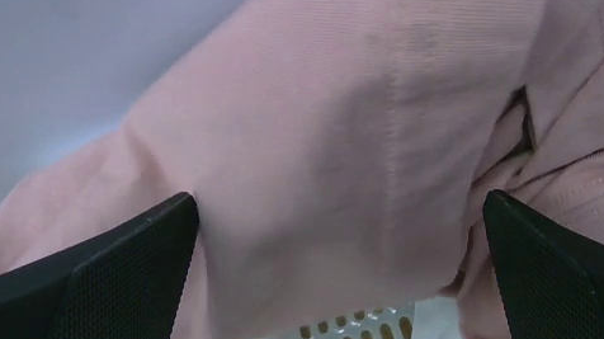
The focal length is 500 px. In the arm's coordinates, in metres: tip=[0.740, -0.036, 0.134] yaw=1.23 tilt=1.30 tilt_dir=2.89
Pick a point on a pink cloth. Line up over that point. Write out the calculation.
Pink cloth: pixel (400, 103)
Going straight down, the gripper lands at: (337, 203)
Offset right in the picture ≈ 0.029 m
Offset up in the picture ≈ 0.011 m
Picture right, in the arm's axes = (cos(yaw), sin(yaw)) = (cos(1.23), sin(1.23)) = (0.334, 0.942)
Picture up, in the arm's axes = (-sin(yaw), cos(yaw)) = (-0.942, 0.334)
Move = offset right × picture right + offset up × picture up = 0.029 × (0.334, 0.942) + 0.011 × (-0.942, 0.334) = (-0.001, 0.031) m
New position = tip + move = (0.740, -0.036) + (-0.001, 0.031) = (0.739, -0.005) m
Distance to move = √((-0.001)² + 0.031²) = 0.031 m
Lined up already (within 0.02 m)? 0.031 ≥ 0.02, so no
